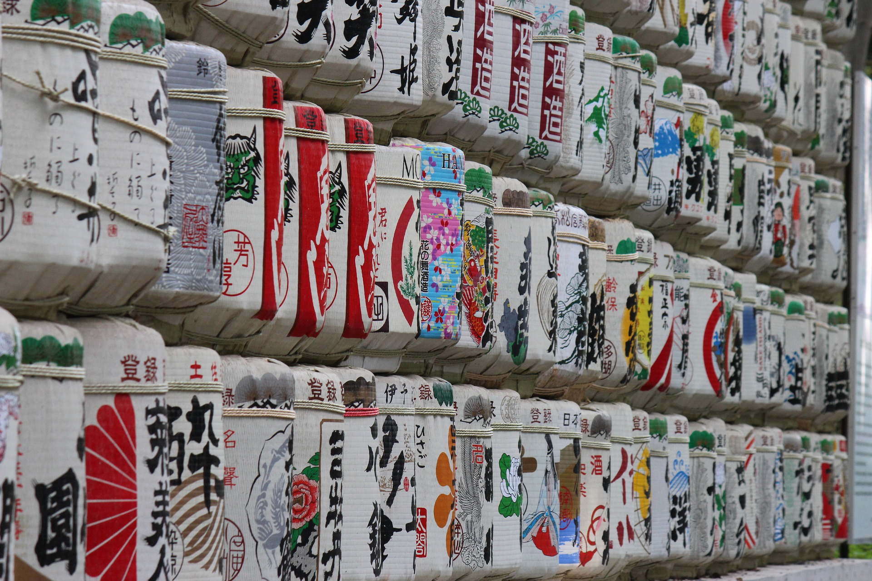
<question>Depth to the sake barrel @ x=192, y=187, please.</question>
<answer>approx. 12.9ft</answer>
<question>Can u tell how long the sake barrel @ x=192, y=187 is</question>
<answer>approx. 1.9ft</answer>
